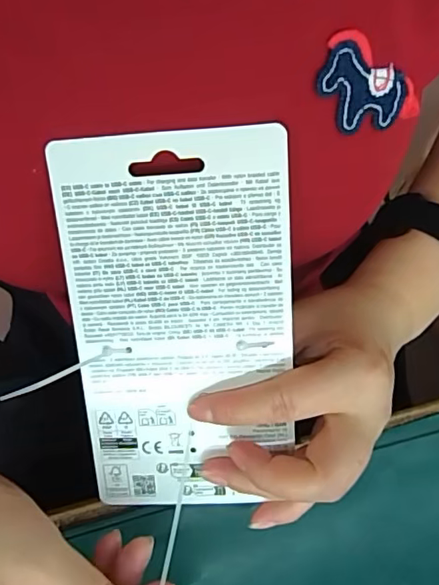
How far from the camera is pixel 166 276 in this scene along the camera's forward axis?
0.234 metres

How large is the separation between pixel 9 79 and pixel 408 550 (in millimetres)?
311

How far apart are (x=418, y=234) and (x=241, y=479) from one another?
0.164 m

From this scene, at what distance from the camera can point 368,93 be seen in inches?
8.48

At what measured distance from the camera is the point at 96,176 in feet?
0.729

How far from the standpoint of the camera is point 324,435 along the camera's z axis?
0.234 metres

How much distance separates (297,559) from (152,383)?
14.5cm

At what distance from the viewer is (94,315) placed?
24.1 cm

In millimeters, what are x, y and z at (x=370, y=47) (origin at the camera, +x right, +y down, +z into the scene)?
(56, -93, 206)

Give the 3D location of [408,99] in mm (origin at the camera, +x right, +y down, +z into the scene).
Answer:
(76, -79, 221)

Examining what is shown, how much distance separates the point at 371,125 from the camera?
0.739 ft

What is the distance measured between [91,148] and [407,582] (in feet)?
0.928

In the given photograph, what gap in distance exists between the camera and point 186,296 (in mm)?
236

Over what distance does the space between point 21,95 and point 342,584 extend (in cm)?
29.6

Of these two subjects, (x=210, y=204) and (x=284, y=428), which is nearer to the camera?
(x=210, y=204)

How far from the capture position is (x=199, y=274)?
233mm

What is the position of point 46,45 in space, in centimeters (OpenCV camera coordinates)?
(-6.5, -9.1, 19.6)

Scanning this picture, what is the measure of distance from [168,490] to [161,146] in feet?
0.545

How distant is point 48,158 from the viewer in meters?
0.220
